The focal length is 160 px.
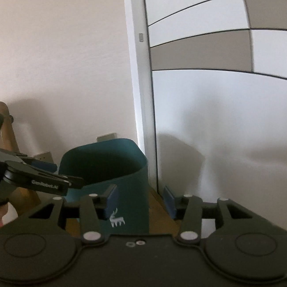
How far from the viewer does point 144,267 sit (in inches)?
1.58

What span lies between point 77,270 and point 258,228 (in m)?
0.073

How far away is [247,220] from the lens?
0.060 m

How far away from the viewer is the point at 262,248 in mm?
39

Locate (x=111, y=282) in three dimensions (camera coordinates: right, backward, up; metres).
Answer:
(-0.009, -0.033, -0.039)

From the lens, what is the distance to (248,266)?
33mm

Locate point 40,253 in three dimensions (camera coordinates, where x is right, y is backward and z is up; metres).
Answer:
(-0.036, -0.039, -0.037)

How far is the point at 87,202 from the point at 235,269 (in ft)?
0.260

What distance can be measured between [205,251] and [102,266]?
0.116 ft

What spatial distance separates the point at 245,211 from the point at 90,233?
0.254ft

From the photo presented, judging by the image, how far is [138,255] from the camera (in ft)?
0.150

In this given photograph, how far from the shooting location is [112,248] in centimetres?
4.9

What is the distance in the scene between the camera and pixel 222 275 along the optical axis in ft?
0.109

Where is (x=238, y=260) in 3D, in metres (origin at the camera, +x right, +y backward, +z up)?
(0.031, -0.037, -0.038)

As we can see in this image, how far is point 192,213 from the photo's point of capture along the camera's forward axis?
74mm

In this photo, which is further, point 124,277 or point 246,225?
point 246,225

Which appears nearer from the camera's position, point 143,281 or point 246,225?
point 143,281

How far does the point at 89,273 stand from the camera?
36mm
